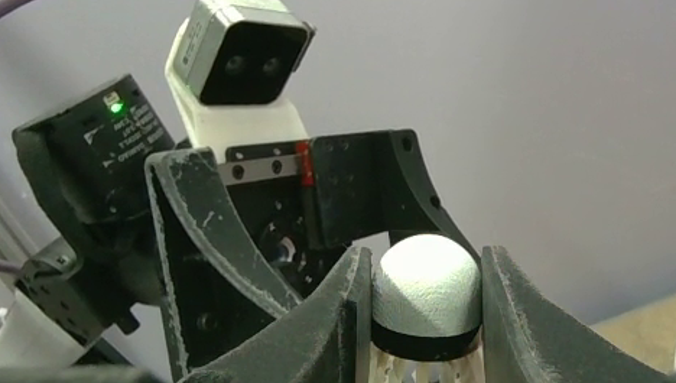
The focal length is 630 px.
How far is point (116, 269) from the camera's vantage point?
0.337 metres

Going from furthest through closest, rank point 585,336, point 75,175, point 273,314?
point 75,175 → point 273,314 → point 585,336

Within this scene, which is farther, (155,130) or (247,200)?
(155,130)

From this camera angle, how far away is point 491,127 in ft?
2.159

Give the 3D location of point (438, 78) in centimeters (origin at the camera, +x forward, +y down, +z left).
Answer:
(63.7, -11.5, -10.4)

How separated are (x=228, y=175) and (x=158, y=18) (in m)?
0.416

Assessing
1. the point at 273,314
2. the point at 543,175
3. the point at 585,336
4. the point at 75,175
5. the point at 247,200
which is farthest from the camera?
the point at 543,175

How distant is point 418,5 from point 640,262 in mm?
417

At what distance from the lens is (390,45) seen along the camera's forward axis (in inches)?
24.53

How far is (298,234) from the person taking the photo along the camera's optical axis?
0.285 m

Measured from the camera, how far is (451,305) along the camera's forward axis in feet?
0.419

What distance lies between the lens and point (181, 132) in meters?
0.668

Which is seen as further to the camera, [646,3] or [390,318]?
[646,3]

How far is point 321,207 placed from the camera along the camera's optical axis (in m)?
0.281

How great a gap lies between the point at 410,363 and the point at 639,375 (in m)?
0.071

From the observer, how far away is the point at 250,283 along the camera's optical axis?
21.1 cm

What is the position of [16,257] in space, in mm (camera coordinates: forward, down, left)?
(699, 69, 326)

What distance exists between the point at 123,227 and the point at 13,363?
0.683ft

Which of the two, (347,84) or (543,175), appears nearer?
(347,84)

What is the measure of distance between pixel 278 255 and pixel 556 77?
46.4cm

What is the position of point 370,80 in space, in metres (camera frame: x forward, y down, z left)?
(0.637, -0.112, -0.034)

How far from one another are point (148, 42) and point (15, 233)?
0.823ft

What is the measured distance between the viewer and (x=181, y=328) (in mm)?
224
